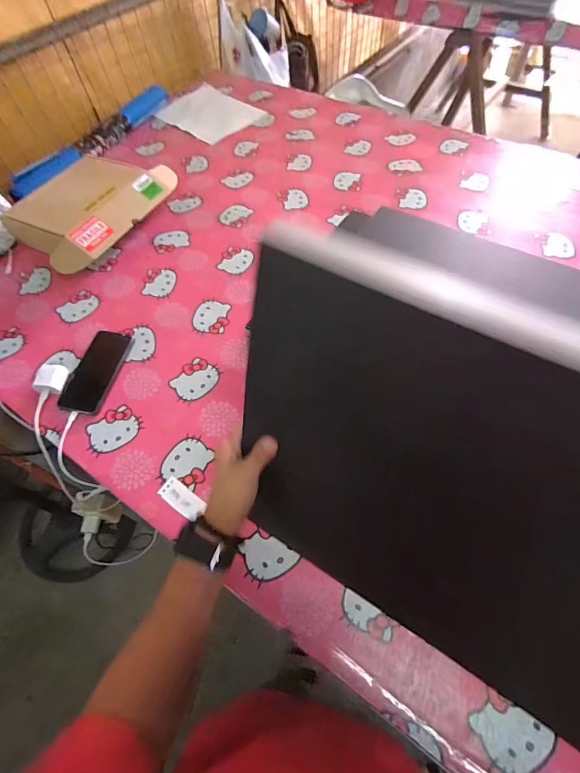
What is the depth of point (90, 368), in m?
0.674
